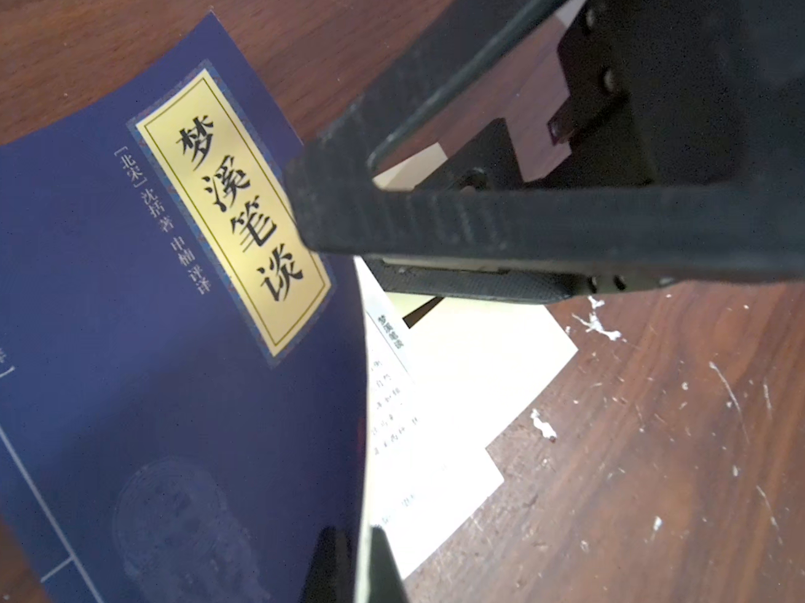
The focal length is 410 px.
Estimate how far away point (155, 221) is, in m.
0.149
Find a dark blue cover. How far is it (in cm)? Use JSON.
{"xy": [165, 455], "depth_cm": 13.6}
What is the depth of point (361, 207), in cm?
7.5
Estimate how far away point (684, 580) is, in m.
0.175
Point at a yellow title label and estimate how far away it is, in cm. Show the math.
Location: (193, 132)
Edge pixels: (173, 96), (307, 321)
Size in the image = √((307 - 173)² + (321 - 96)²) = 262 px
Physical size ≈ 9.8 cm
Depth = focal length × physical size / size in the image = 410 × 9.8 / 262 = 15.3 cm
